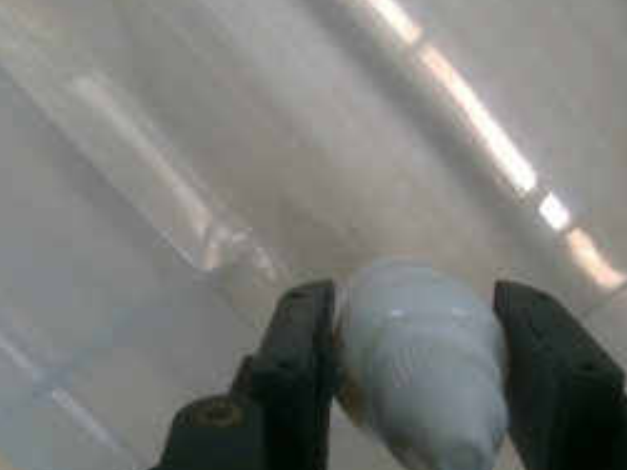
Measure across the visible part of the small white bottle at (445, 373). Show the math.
Real span: about 2.7 cm
Edges: (338, 373), (505, 373)
Span in the image = 505 - 338 = 167 px
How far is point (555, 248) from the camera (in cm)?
18.2
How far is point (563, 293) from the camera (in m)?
0.19
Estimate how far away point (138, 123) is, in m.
0.17
